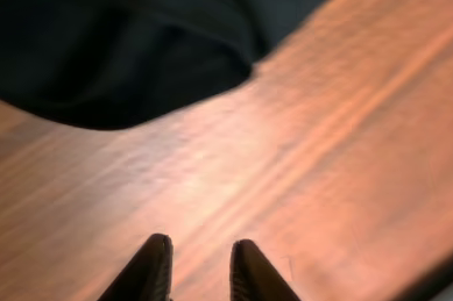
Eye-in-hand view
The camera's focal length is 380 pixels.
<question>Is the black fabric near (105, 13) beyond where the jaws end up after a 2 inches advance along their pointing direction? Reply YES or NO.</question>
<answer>YES.</answer>
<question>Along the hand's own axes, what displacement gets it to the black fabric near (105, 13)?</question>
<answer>The hand-frame displacement from the fingertips to the black fabric near (105, 13) is 3.6 centimeters left, 4.6 centimeters up and 7.4 centimeters forward.</answer>
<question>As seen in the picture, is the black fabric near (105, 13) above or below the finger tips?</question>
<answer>In the picture, the black fabric near (105, 13) is above the finger tips.</answer>
